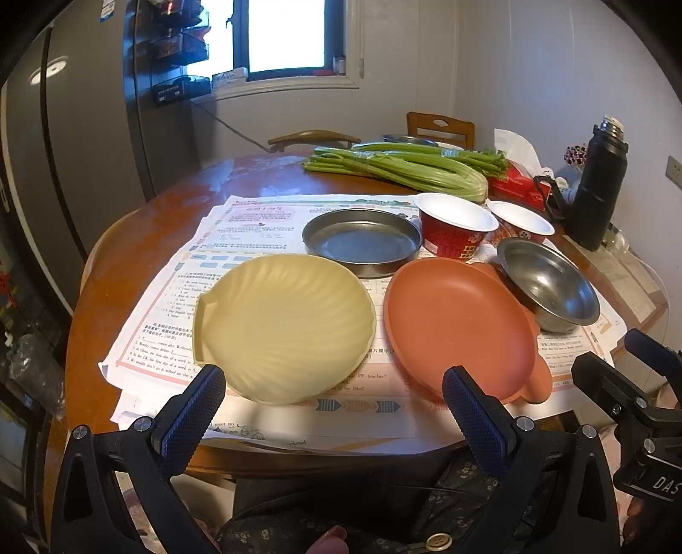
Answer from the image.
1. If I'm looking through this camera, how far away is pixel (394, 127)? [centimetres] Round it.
130 cm.
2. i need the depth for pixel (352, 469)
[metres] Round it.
0.14 m.
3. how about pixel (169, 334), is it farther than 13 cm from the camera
Yes.
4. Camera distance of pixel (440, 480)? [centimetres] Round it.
23 cm.
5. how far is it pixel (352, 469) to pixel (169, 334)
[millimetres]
191 mm.
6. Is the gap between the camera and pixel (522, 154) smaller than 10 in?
No.
